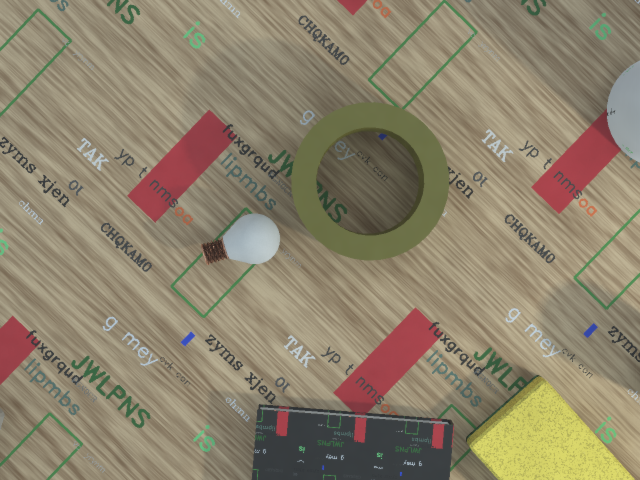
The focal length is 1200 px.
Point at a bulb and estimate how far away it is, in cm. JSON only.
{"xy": [245, 241], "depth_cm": 85.7}
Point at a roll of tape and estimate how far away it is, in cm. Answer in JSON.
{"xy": [422, 158], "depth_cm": 84.3}
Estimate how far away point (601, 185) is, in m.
0.892
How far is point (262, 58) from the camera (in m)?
0.889
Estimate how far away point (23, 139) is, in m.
0.891
